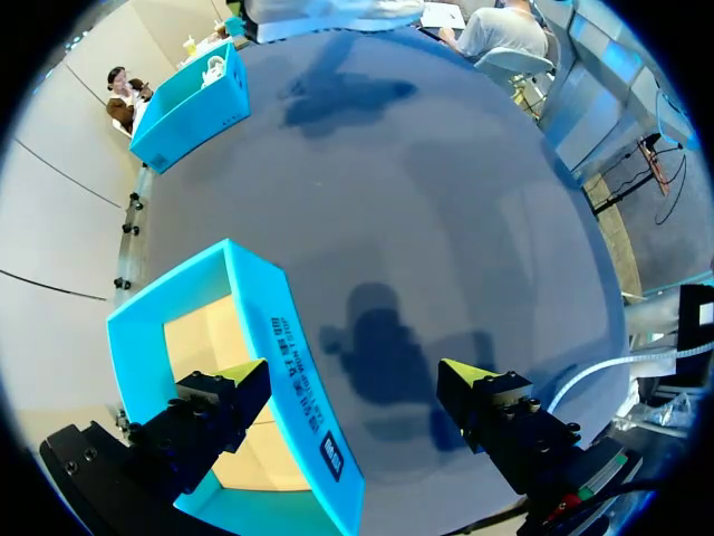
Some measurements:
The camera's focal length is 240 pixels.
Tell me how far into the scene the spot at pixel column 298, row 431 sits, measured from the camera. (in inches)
7.2in
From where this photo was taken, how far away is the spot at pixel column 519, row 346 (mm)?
285mm
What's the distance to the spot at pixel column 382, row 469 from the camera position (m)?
0.266m
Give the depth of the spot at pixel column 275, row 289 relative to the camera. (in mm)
284mm
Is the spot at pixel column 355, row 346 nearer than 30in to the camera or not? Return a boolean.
true
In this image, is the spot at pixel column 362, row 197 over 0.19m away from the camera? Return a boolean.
true
